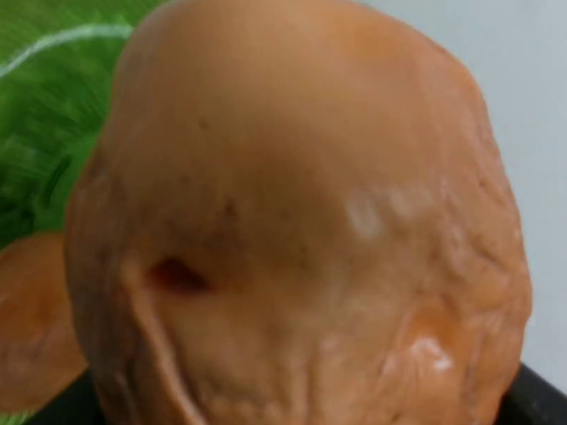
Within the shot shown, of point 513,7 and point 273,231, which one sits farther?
point 513,7

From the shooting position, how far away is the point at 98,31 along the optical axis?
0.256m

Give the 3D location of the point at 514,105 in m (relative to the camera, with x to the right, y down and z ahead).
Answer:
(0.089, -0.041, 0.246)

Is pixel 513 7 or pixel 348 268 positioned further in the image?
pixel 513 7

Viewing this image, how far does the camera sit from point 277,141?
0.240 ft

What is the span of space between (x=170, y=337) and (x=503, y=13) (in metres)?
0.217

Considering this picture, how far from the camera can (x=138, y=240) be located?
7.5cm

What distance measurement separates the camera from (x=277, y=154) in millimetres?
73

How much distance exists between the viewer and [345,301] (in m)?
0.071

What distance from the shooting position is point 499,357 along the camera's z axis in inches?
3.35

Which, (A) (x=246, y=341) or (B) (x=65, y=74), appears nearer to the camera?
(A) (x=246, y=341)

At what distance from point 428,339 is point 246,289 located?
0.076 feet

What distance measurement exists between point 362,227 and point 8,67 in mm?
234

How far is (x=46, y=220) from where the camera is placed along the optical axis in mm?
287

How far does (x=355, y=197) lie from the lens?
7.2cm

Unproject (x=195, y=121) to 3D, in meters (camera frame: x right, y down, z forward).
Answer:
(-0.010, -0.011, 0.075)

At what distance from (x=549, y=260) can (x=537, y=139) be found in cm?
4.7

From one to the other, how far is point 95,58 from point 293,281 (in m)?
0.218

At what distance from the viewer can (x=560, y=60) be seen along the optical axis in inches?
9.54

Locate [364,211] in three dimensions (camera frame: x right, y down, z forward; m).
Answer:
(0.009, 0.000, 0.072)
